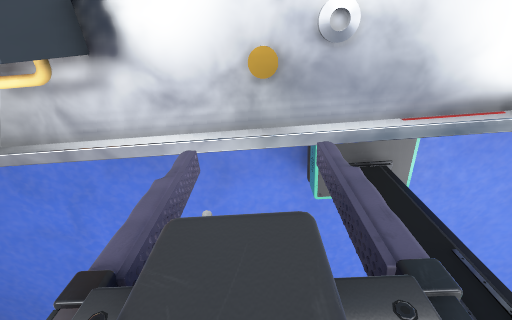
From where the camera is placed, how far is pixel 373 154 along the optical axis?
3.146ft

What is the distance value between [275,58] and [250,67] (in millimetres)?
24

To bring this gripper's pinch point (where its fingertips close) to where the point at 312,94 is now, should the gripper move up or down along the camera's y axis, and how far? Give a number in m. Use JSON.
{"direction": "up", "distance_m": 0.064}

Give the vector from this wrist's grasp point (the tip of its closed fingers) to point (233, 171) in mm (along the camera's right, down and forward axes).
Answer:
(-118, 62, 1108)

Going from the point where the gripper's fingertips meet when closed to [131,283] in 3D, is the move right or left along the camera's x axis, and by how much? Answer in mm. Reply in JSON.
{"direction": "left", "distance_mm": 42}

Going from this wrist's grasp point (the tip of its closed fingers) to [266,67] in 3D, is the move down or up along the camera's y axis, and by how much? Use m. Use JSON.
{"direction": "up", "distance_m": 0.083}

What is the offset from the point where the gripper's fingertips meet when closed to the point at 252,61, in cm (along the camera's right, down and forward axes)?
(-0.4, -8.7, 5.3)

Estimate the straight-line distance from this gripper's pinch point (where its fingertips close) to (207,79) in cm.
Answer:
11.6

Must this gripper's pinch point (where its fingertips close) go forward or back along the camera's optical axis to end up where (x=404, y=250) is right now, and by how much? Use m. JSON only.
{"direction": "back", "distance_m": 0.091}

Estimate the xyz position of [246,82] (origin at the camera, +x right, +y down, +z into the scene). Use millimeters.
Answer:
(-9, -76, 241)

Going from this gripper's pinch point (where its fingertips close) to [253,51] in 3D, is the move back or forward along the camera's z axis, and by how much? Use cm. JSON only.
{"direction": "forward", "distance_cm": 4.9}

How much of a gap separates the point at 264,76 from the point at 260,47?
0.025m

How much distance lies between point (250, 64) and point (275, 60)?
0.90 inches

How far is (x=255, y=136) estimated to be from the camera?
24.3 centimetres

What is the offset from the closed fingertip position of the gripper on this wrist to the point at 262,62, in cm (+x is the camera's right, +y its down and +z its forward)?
(0.5, -8.6, 5.3)

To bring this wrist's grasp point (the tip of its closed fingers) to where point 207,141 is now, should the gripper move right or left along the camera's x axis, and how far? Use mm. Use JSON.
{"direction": "left", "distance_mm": 49}

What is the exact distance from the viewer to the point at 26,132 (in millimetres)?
267

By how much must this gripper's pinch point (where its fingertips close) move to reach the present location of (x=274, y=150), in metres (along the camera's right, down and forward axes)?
(0.092, -0.045, 1.052)

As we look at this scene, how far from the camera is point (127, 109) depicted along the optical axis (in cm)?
25.4

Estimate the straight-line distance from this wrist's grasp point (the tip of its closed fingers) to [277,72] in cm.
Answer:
10.9
